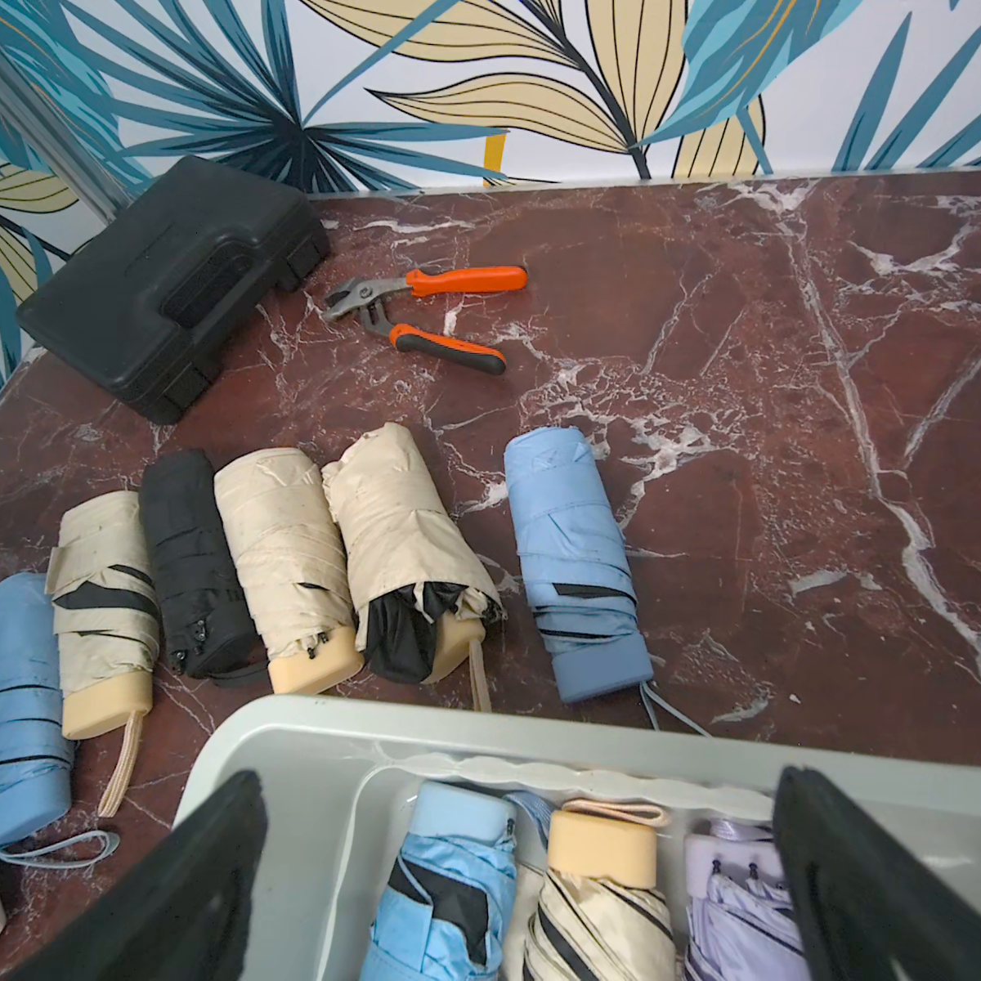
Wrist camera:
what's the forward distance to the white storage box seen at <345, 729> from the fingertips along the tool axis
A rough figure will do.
About 8 cm.

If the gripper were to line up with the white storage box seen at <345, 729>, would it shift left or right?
Left.

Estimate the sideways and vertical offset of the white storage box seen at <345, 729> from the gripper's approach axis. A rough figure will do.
Left by 6 cm and down by 7 cm.

